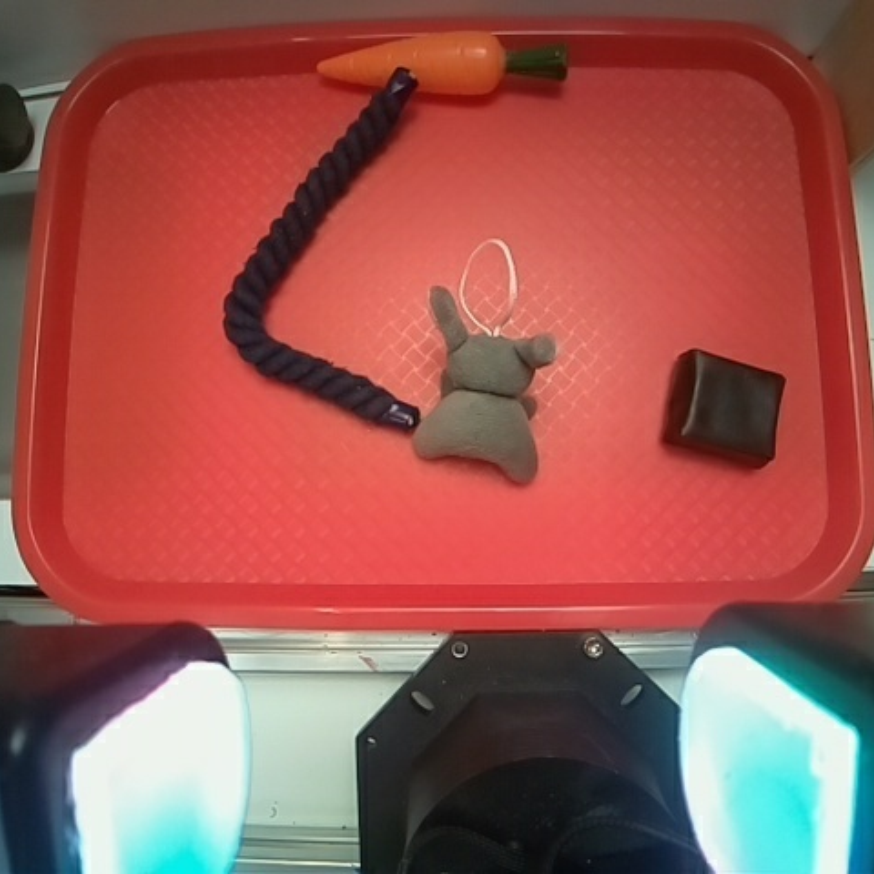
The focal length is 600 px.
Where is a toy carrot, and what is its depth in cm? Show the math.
Position in the image: (417, 62)
Edge pixels: (321, 62), (565, 62)
Apparent span = 565 - 321 = 244 px
True span ≈ 12.8 cm
Depth = focal length * true span / apparent span = 600 * 12.8 / 244 = 31.5 cm
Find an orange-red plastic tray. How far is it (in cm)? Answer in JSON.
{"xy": [834, 274], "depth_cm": 29.3}
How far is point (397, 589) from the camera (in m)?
0.287
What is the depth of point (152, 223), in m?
0.310
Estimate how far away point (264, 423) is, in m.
0.298
